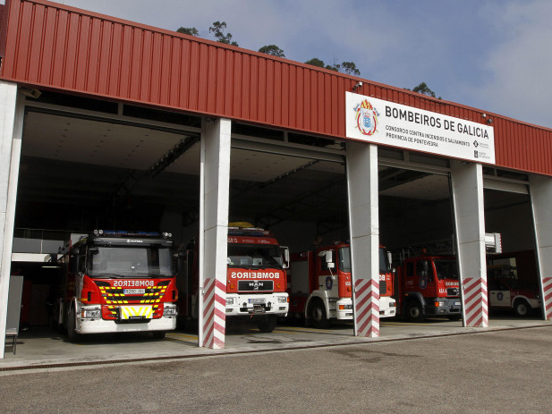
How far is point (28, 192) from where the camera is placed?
20.4 m

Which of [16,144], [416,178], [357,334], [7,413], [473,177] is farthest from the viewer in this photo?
[416,178]

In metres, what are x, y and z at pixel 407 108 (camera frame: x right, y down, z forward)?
(3.55, -2.66, 12.88)

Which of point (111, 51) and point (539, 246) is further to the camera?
point (539, 246)

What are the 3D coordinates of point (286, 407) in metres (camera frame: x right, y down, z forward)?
(0.11, 2.09, 5.02)

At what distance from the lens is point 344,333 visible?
39.8 feet

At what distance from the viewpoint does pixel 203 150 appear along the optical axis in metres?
10.8

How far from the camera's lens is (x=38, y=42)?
890 cm

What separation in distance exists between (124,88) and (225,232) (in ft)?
11.1

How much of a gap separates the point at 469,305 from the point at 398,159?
4633mm

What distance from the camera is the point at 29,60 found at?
883 centimetres

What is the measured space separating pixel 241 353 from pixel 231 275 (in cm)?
282

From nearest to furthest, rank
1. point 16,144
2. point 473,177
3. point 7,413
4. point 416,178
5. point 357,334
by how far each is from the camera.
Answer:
1. point 7,413
2. point 16,144
3. point 357,334
4. point 473,177
5. point 416,178

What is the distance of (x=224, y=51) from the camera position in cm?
1058

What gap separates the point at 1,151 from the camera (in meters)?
8.42

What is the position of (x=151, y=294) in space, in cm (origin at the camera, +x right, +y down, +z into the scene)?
(-270, 191, 1066)

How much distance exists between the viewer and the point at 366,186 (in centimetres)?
1186

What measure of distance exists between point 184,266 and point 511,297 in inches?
495

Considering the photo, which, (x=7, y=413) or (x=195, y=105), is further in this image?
(x=195, y=105)

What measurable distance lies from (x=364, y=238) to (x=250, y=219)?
14.4 metres

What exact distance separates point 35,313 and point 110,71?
11.4 m

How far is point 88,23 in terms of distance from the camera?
30.6ft

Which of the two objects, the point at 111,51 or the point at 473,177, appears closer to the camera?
the point at 111,51
